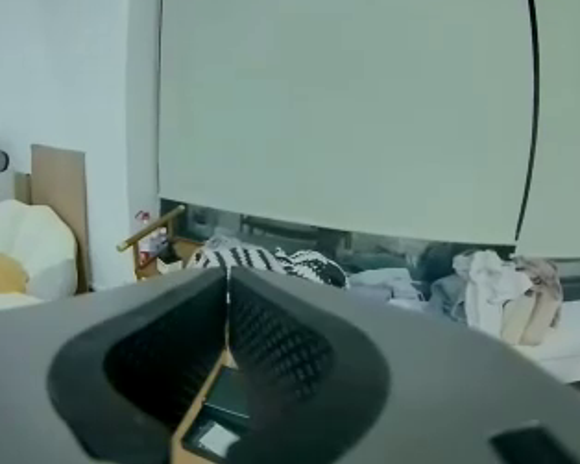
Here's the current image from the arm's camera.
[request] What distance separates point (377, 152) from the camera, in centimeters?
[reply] 110.0 cm
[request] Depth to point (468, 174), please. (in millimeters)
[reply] 1064 mm
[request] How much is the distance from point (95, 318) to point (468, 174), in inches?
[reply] 50.4 in
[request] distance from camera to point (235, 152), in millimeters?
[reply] 1231 mm
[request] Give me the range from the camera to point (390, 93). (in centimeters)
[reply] 99.6 cm
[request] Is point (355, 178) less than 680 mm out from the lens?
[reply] No
